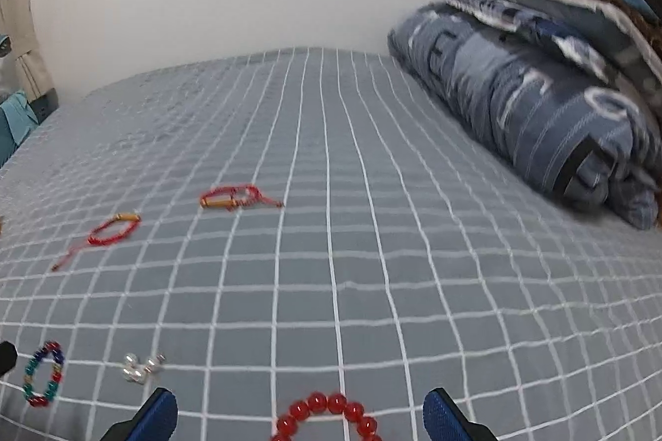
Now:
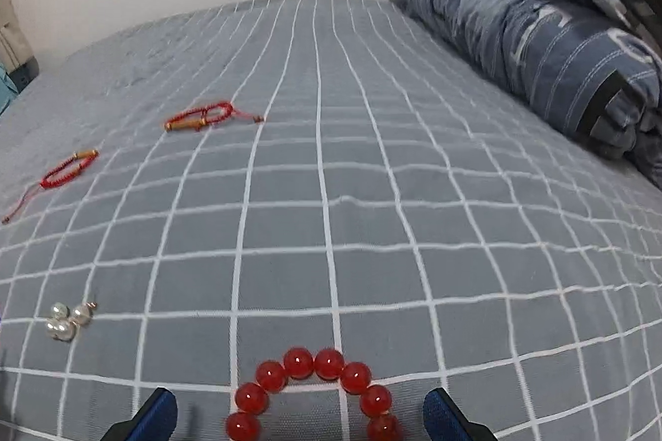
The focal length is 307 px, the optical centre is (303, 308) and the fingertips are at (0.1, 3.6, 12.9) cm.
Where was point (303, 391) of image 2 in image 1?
[320, 420]
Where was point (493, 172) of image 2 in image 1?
[465, 251]
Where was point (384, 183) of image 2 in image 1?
[378, 268]
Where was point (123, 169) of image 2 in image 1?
[169, 241]
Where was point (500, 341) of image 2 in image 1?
[456, 386]
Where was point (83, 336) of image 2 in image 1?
[154, 380]
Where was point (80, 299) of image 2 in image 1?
[149, 351]
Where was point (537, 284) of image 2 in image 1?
[489, 343]
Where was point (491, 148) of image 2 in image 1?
[467, 227]
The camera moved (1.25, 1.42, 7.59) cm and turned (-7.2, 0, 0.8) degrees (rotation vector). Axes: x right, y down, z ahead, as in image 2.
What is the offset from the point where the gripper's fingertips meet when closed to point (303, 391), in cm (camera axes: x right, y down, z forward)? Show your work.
In image 1: (320, 420)
Lens distortion: small
Corrected for the turn = (320, 420) rotated by (7.2, 0, -0.8) degrees = (321, 378)
Shift in x = 321 - 303 = 18 px
Pixels from centre = 321 - 303 = 18 px
Depth = (focal length * move right - pixels from centre * move ahead) / shift = (307 * 1.25 - 18 * 7.59) / 18 = (383.75 - 136.62) / 18 = 247.13 / 18 = 13.7 cm
Right of the camera = (x - centre x) * depth / focal length = (303 - 303) * 13.7 / 307 = 0.0 cm
Down from the camera = (y - centre y) * depth / focal length = (391 - 308) * 13.7 / 307 = 3.7 cm
From the fingertips = (right, down, depth) - fingertips = (0.0, 3.7, 13.7) - (0.1, 3.6, 12.9) = (-0.1, 0.1, 0.8) cm
Between the fingers? maybe
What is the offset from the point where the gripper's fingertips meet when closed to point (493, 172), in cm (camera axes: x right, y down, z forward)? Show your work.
In image 1: (465, 251)
Lens distortion: too large to triangulate
Estimated depth: about 19.5 cm
Right of the camera: about 15.3 cm
Down from the camera: about -11.0 cm
From the fingertips = (right, down, depth) - fingertips = (15.3, -11.0, 19.5) - (0.1, 3.6, 12.9) = (15.2, -14.6, 6.6) cm
Between the fingers? no
